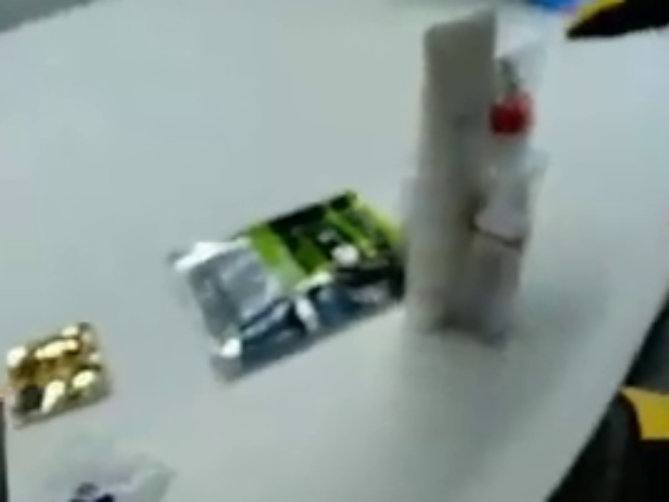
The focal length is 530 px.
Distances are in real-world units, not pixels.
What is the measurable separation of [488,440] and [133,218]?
0.310m

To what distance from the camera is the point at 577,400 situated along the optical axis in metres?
0.277

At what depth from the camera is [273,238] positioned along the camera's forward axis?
0.385m

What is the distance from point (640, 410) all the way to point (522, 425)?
0.189m

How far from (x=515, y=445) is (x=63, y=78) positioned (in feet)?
2.290

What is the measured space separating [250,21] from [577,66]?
513mm

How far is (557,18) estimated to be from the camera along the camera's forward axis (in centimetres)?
81.7

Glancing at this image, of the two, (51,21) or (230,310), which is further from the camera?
(51,21)

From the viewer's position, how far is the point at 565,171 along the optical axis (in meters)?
0.453

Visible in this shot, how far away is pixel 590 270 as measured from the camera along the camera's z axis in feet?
1.168

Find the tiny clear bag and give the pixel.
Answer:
(106, 500)

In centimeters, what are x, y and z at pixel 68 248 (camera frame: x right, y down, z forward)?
(-20.7, 0.3, 37.8)

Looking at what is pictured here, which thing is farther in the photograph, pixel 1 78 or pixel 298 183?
pixel 1 78

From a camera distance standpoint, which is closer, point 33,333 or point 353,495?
point 353,495

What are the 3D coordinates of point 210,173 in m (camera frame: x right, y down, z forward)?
(-0.108, -0.067, 0.454)

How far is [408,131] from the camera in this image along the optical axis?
1.658ft

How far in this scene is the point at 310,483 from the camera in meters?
0.249

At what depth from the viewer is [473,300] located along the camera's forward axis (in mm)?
300
